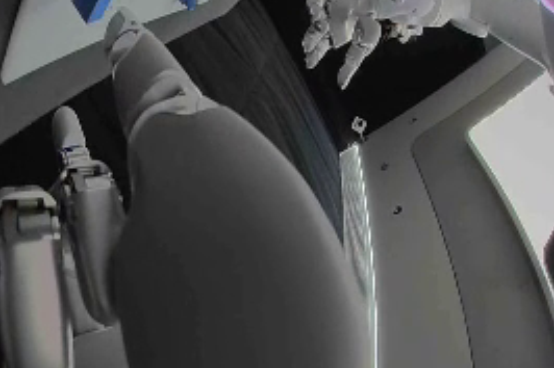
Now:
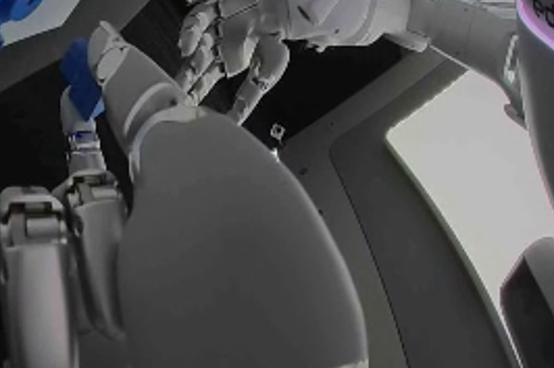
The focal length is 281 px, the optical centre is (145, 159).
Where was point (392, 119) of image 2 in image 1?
[475, 116]
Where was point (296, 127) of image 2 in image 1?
[380, 121]
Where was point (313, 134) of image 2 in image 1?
[396, 128]
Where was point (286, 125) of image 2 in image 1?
[368, 119]
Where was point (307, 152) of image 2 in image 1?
[388, 147]
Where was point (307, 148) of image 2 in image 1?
[389, 143]
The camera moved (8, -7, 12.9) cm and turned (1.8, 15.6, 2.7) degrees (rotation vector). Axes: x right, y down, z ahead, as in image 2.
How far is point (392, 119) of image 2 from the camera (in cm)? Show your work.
Match in image 1: (475, 116)
Lens distortion: too large to triangulate
Depth: about 190.8 cm
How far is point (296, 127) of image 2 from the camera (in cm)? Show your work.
Match in image 1: (380, 121)
Lens distortion: too large to triangulate
Depth: about 300.6 cm
